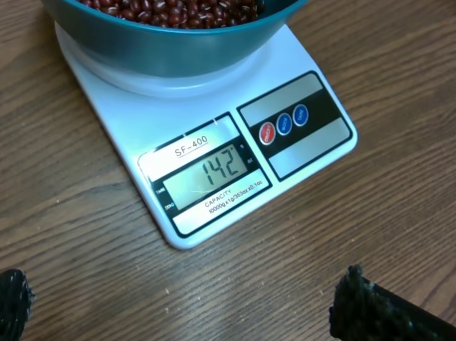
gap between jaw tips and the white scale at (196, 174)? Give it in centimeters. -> 10.9 centimeters
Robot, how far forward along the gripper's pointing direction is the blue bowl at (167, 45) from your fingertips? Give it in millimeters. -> 75 millimeters
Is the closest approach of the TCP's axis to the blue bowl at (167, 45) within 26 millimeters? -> No
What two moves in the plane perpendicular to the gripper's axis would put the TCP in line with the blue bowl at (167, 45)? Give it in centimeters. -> 0.8 centimeters to the left, then 6.1 centimeters up
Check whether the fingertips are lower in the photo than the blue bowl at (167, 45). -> Yes
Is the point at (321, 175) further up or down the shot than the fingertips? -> Up
